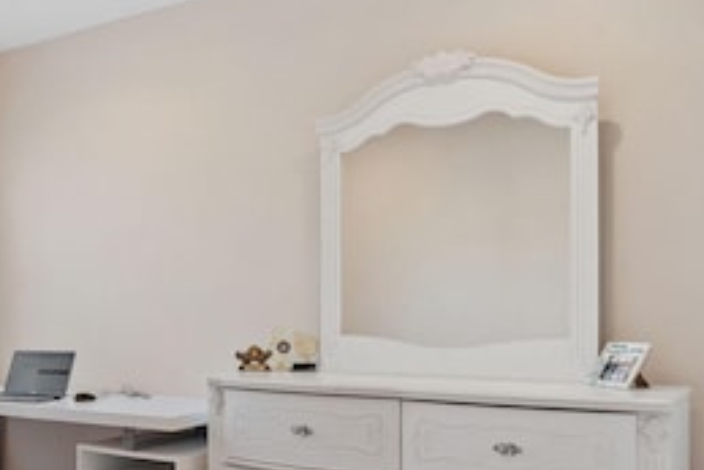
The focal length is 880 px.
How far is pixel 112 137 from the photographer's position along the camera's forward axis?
13.0 ft

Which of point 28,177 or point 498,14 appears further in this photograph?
point 28,177

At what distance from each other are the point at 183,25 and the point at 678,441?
249 centimetres

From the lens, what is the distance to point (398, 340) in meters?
3.23

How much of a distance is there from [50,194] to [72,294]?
504 millimetres

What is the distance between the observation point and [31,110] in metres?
4.18

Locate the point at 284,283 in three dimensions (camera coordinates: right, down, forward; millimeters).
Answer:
(-277, 196, 3506)

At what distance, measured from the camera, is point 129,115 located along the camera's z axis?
3.92 meters

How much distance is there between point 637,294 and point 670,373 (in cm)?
26

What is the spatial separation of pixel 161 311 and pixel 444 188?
1.33 m

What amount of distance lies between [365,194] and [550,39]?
77 centimetres

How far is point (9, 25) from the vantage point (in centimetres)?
392

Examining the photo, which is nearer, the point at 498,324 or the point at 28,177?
the point at 498,324

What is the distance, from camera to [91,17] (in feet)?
12.9

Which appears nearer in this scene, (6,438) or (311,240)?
(311,240)

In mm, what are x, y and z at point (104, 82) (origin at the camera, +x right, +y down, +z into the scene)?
(-1130, -694, 3985)

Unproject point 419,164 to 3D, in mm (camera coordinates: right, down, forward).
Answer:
(215, -237, 3284)

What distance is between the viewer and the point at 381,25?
11.3 ft

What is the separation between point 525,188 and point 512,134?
0.19m

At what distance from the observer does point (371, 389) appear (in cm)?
279

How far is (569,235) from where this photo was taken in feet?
9.96
